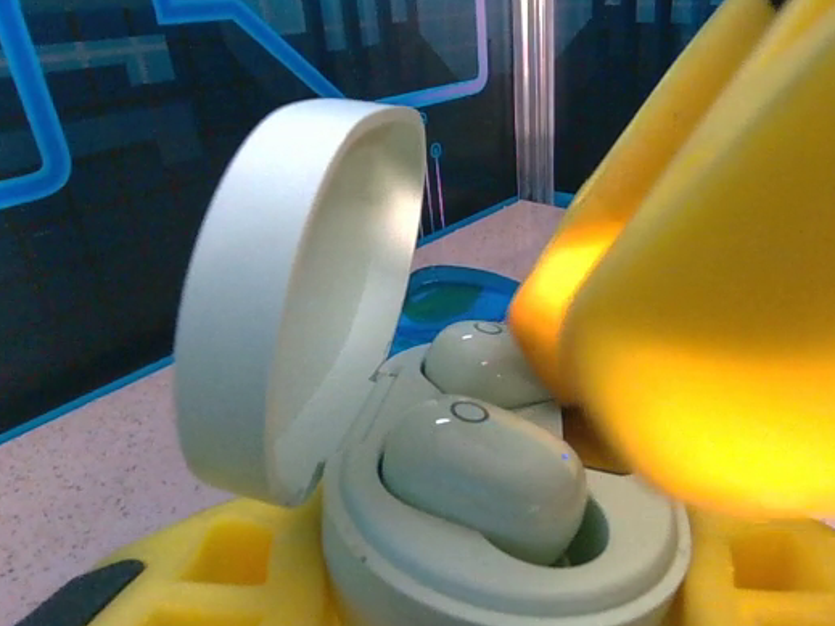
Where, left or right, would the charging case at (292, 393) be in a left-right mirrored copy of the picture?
right

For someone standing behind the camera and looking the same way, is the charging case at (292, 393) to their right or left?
left

